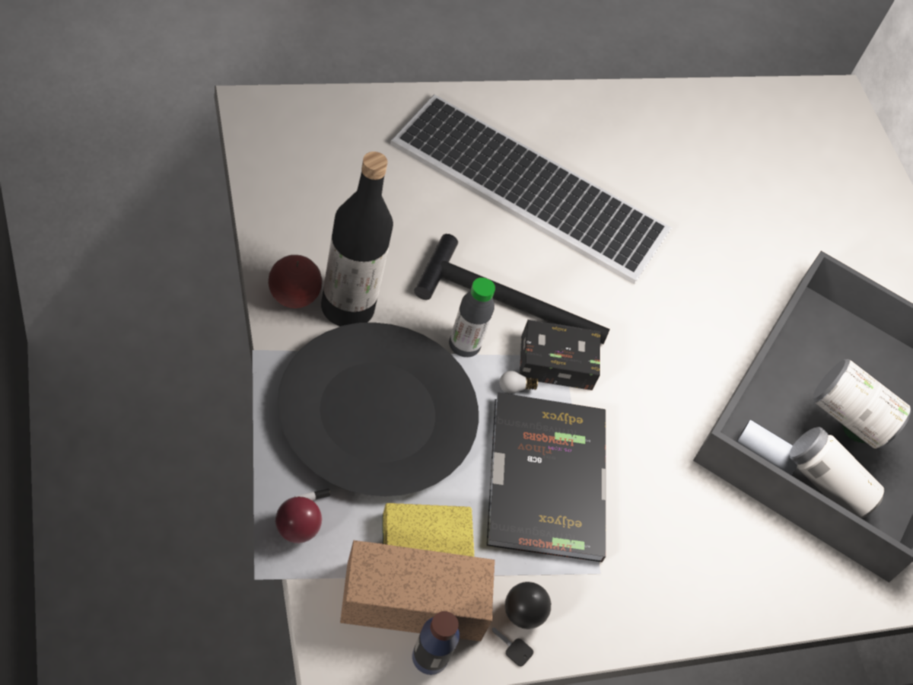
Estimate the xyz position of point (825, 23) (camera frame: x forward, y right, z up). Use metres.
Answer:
(3.434, 1.004, 0.867)

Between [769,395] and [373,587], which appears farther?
[769,395]

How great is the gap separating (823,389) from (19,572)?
1194 mm

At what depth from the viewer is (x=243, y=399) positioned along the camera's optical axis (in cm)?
244.7

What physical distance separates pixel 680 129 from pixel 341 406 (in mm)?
802

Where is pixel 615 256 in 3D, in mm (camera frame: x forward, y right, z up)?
(1893, 239, 129)

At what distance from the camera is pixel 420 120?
6.475ft

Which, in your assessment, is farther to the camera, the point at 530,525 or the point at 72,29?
the point at 72,29

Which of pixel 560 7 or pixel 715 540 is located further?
pixel 560 7

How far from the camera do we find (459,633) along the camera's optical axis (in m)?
1.449

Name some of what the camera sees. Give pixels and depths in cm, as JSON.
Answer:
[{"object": "plate", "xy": [378, 409], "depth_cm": 167.8}, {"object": "hammer", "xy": [502, 291], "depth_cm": 180.3}]

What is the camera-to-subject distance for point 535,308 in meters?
1.799

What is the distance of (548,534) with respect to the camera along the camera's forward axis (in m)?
1.603

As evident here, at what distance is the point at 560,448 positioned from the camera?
1.678 m

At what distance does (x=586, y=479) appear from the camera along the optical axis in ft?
5.442

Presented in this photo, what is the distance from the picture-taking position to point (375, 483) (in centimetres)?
160.3

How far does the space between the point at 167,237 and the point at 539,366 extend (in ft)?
3.884

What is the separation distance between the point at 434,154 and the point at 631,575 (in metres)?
0.719
